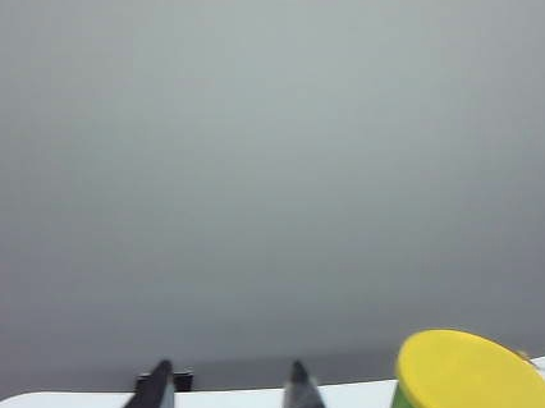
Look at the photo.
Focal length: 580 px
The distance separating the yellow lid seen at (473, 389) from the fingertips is 191 mm.
